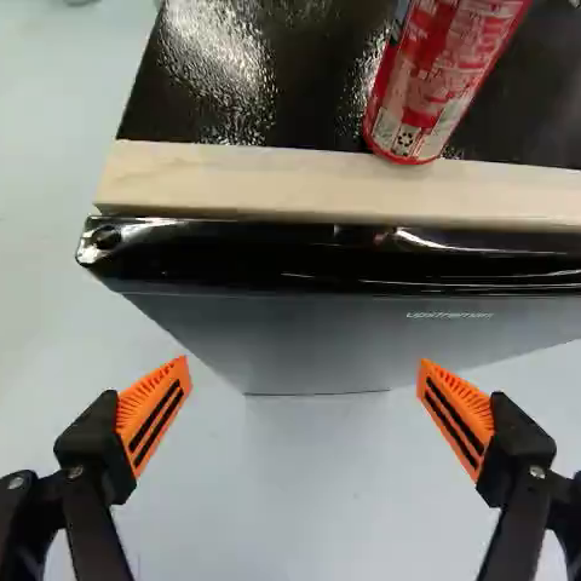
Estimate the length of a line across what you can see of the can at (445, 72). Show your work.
Physical span ~ 4.8 cm
Edge pixels: (397, 43), (475, 90)
Span in the image = sqrt((475 - 397)**2 + (90 - 43)**2) = 91 px
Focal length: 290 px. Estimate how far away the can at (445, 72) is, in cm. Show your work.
Depth = focal length * physical span / span in the image = 290 * 4.8 / 91 = 15.3 cm
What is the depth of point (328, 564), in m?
0.72
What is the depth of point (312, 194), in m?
0.19
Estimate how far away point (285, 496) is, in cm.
77.0
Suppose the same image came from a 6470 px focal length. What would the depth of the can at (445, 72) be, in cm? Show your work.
Depth = focal length * physical span / span in the image = 6470 * 4.8 / 91 = 341.3 cm
